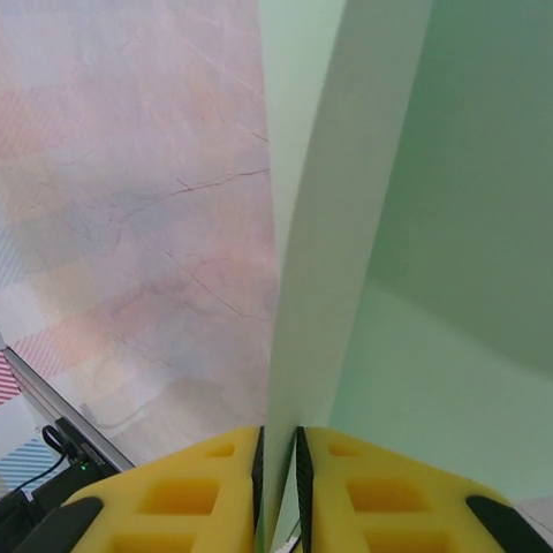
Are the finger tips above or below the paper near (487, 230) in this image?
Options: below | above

below

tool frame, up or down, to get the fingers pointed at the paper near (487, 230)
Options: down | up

up

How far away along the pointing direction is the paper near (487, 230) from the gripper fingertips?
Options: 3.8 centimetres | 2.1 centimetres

2.1 centimetres

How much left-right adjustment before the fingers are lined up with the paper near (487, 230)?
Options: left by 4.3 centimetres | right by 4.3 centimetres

right by 4.3 centimetres

